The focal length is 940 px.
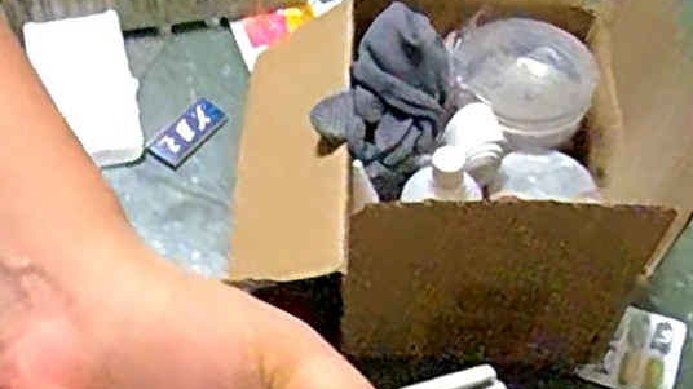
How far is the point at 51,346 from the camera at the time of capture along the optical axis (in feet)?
0.819

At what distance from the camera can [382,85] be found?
20.79 inches

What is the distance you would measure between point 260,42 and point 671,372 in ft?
1.160

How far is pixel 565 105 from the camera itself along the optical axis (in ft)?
1.811

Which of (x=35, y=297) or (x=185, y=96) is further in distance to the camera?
(x=185, y=96)

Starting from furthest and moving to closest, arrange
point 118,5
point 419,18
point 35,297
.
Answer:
point 118,5
point 419,18
point 35,297

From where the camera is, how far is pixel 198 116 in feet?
2.046

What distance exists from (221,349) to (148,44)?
0.448m

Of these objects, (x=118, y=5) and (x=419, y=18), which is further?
(x=118, y=5)

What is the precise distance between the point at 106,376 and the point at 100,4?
17.56 inches

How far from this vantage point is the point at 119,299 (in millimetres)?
251

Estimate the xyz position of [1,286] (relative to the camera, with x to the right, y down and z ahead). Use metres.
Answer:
(-0.094, 0.025, 0.256)

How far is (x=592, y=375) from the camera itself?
21.24 inches

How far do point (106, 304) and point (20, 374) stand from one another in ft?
0.096

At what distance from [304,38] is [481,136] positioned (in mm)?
124

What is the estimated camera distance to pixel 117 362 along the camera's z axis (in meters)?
0.251

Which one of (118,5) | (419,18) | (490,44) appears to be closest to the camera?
(419,18)

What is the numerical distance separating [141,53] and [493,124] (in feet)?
0.860

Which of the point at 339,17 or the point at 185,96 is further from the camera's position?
the point at 185,96

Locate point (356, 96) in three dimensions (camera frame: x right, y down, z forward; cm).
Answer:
(0.5, -5.5, 53.1)

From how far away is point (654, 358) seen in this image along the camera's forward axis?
548mm

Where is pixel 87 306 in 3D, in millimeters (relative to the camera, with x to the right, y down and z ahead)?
(-69, 30, 251)

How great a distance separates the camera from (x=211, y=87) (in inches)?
25.05
